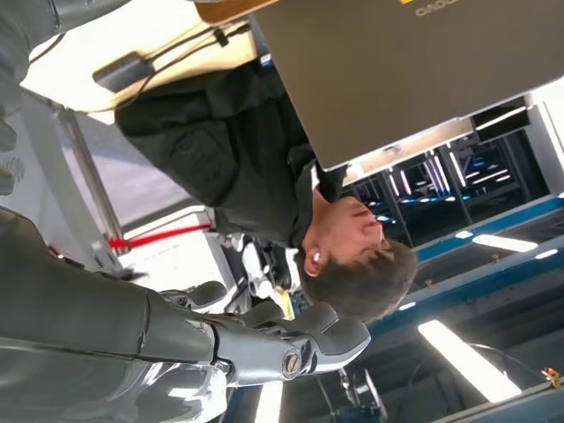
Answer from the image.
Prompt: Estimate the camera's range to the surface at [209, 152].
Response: roughly 62.9 centimetres

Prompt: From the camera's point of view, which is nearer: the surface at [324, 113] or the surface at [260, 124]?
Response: the surface at [324, 113]

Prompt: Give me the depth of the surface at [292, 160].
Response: roughly 66.5 centimetres

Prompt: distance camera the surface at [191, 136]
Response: roughly 60.9 centimetres

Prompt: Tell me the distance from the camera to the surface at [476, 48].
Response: roughly 34.4 centimetres

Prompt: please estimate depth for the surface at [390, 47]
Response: roughly 36.1 centimetres

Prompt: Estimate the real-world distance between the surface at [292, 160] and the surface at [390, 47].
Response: roughly 32.3 centimetres

